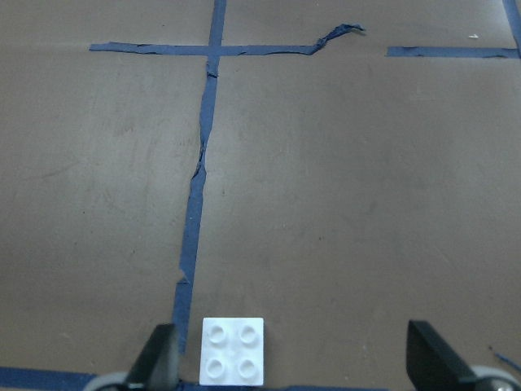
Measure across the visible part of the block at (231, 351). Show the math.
True size ≈ 3.2 cm
Edges: (201, 351), (263, 351)
Size in the image = 263 - 201 = 62 px
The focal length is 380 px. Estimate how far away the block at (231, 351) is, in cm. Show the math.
Depth = focal length · true size / size in the image = 380 · 3.2 / 62 = 19.6 cm
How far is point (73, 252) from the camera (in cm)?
23.8
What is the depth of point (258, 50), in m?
0.30
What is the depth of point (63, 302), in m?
0.23
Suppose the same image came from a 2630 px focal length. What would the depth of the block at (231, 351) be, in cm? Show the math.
Depth = focal length · true size / size in the image = 2630 · 3.2 / 62 = 135.7 cm
